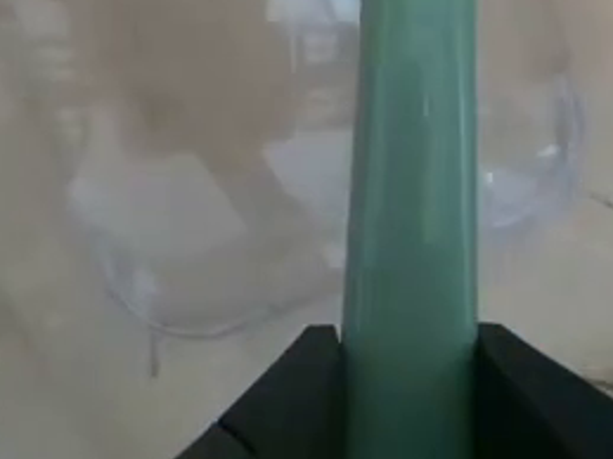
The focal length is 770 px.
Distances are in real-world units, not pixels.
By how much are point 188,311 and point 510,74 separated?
0.115m

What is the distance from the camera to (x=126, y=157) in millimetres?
206

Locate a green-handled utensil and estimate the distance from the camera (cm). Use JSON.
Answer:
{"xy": [420, 150], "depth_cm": 9.9}

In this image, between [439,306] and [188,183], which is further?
[188,183]

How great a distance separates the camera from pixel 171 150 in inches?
8.19

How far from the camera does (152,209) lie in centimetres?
21.2

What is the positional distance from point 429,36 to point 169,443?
0.174 m

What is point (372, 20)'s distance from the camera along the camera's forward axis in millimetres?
102

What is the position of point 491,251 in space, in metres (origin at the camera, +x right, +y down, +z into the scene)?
(0.057, 0.007, 0.234)

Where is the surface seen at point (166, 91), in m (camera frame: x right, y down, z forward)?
(-0.037, -0.036, 0.203)

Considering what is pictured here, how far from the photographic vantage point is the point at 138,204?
8.31 inches

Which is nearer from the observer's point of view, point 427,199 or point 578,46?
point 427,199

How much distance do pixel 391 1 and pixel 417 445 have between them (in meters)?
0.057

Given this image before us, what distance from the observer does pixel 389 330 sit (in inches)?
3.84

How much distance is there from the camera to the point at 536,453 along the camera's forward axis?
76mm

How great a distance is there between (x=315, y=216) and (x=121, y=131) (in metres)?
0.059

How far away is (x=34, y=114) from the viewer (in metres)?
0.199

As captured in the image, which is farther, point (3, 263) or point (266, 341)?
point (266, 341)
